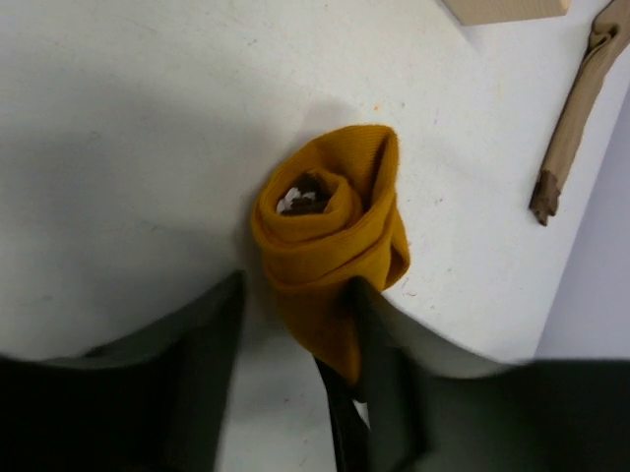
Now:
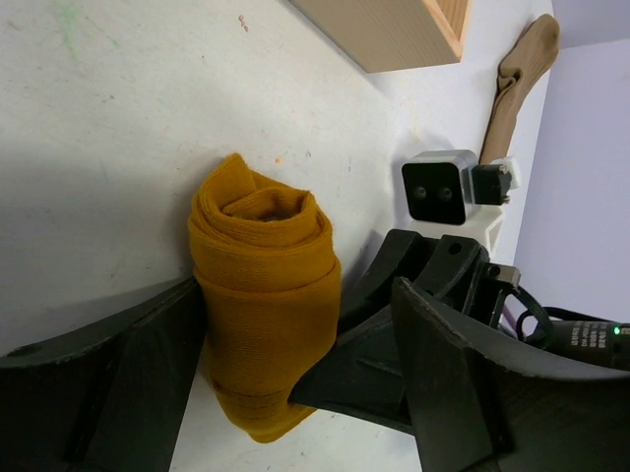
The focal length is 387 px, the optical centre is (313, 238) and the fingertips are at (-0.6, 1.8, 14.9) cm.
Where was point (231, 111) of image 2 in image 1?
[343, 59]
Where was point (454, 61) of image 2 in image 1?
[556, 15]
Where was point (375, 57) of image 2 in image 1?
[475, 9]
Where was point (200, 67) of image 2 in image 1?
[323, 15]
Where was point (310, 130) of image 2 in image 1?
[406, 81]
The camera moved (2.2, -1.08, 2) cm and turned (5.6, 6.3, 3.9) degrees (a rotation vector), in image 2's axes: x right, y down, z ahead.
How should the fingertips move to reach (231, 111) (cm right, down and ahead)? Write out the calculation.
Same point in image 1: (343, 59)
Lens distortion: small
With the camera's turn undone = (343, 59) rotated by (-5.6, -6.3, -3.9) degrees = (290, 103)
Shift in x = 290 - 231 = 59 px
Pixels from centre = 290 - 313 = -23 px
Depth = (focal length · move right - pixels from centre · move ahead) / shift = (387 · 2.2 - (-23) · 2) / 59 = (851.4 - (-46)) / 59 = 897.4 / 59 = 15.2 cm
Right of the camera = (x - centre x) · depth / focal length = (231 - 313) · 15.2 / 387 = -3.2 cm
Down from the camera = (y - centre y) · depth / focal length = (111 - 238) · 15.2 / 387 = -5.0 cm
From the fingertips = (right, down, depth) - fingertips = (-3.2, -5.0, 15.2) - (-0.6, 1.8, 14.9) = (-2.6, -6.8, 0.3) cm
Would closing now pinch that exact spot? no
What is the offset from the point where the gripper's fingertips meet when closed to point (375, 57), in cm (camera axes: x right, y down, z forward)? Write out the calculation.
Same point in image 1: (475, 9)
Lens distortion: small
With the camera's turn undone = (475, 9) rotated by (-5.6, -6.3, -3.9) degrees = (407, 56)
Shift in x = 407 - 375 = 32 px
Pixels from centre = 407 - 313 = 94 px
Depth = (focal length · move right - pixels from centre · move ahead) / shift = (387 · 2.2 - 94 · 2) / 32 = (851.4 - 188) / 32 = 663.4 / 32 = 20.7 cm
Right of the camera = (x - centre x) · depth / focal length = (375 - 313) · 20.7 / 387 = 3.3 cm
Down from the camera = (y - centre y) · depth / focal length = (57 - 238) · 20.7 / 387 = -9.7 cm
From the fingertips = (right, down, depth) - fingertips = (3.3, -9.7, 20.7) - (-0.6, 1.8, 14.9) = (3.9, -11.5, 5.8) cm
Would closing now pinch that exact spot? no
